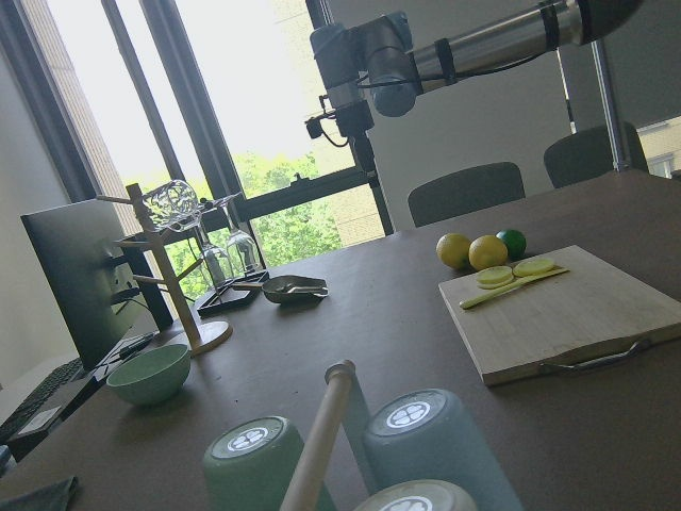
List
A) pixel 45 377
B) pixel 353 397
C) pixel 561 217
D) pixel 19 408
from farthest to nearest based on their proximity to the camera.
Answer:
pixel 45 377 → pixel 19 408 → pixel 561 217 → pixel 353 397

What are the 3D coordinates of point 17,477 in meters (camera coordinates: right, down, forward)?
(-0.454, 0.308, 0.690)

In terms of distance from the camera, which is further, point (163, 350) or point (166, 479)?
point (163, 350)

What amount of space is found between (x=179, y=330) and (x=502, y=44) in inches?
35.74

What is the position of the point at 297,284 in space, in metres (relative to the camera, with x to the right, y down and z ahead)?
(-0.099, 0.060, 1.118)

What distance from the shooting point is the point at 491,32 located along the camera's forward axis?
0.892 meters

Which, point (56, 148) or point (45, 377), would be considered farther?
point (56, 148)

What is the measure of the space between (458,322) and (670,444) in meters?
0.327

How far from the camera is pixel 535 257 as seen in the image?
84.7 cm

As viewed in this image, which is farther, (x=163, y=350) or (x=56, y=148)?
(x=56, y=148)

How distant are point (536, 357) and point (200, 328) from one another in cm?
74.3

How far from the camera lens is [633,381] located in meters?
0.481

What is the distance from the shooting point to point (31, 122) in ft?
9.563

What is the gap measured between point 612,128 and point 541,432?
3.566 feet

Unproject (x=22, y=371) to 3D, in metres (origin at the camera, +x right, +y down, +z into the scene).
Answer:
(-1.481, 0.524, 2.295)

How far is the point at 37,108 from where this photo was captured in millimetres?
2930

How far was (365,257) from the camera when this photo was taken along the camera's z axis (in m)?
1.269

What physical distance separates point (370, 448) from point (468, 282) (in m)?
0.611

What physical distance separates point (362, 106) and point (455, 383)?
1.940 ft

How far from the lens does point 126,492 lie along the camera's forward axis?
57.0 cm

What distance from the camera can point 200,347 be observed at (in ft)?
3.159

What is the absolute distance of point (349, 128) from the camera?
979 millimetres

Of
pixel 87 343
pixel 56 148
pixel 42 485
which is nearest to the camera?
pixel 42 485
